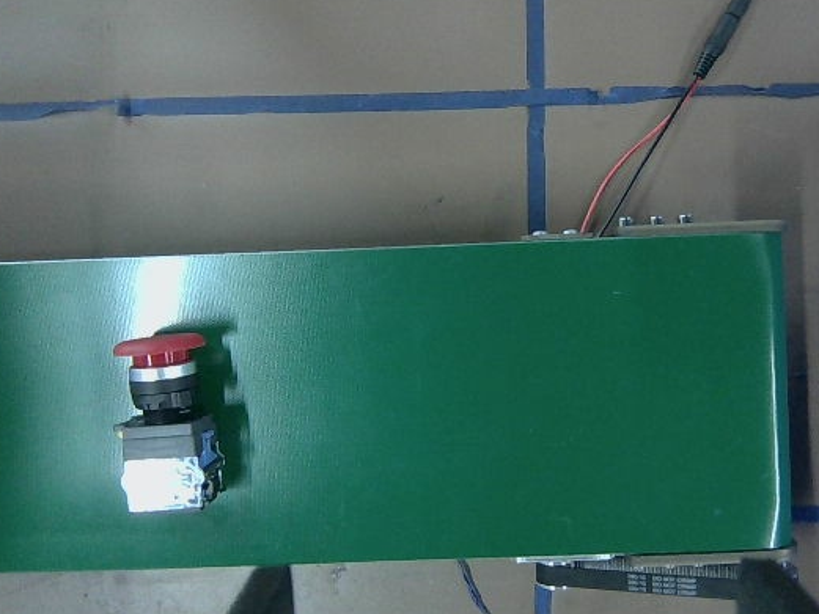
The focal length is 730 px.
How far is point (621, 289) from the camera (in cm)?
34.3
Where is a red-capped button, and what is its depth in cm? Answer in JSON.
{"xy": [159, 350], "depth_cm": 33.6}
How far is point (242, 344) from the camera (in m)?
0.348
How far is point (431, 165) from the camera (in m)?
0.416
